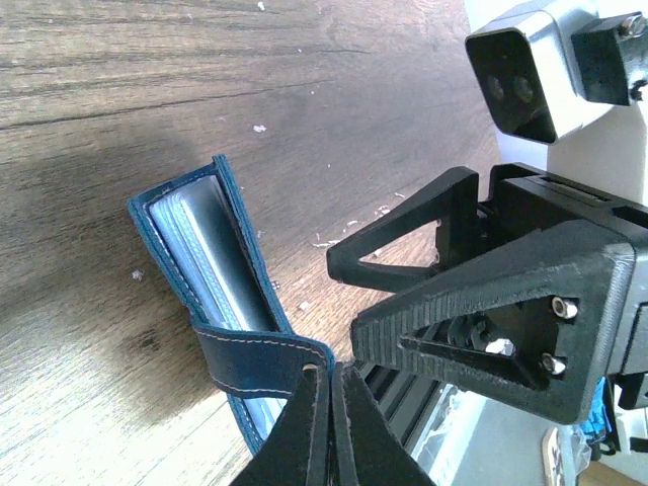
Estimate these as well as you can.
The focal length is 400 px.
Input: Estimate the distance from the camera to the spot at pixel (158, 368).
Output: I'd say 16.3 centimeters.
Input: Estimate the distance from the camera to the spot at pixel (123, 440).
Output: I'd say 15.0 centimeters.
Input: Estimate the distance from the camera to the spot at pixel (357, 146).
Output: I'd say 30.0 centimeters.
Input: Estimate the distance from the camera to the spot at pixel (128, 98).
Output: I'd say 16.7 centimeters.
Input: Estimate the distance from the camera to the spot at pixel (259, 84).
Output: I'd say 22.8 centimeters.
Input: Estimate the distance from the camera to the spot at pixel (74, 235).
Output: I'd say 14.5 centimeters.
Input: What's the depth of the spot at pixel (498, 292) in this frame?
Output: 11.4 centimeters from the camera.
